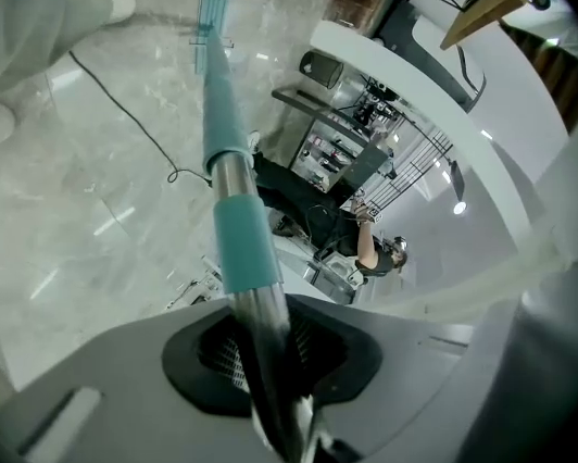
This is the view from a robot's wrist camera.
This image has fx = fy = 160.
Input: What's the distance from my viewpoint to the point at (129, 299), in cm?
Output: About 94.8 cm.
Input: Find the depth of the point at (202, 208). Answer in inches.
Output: About 46.9 in.
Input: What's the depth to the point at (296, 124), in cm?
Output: About 145.1 cm.
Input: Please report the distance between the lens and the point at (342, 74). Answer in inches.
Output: About 38.0 in.
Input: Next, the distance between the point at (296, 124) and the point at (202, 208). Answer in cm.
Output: About 121.1 cm.
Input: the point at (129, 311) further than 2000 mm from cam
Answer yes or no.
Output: No.
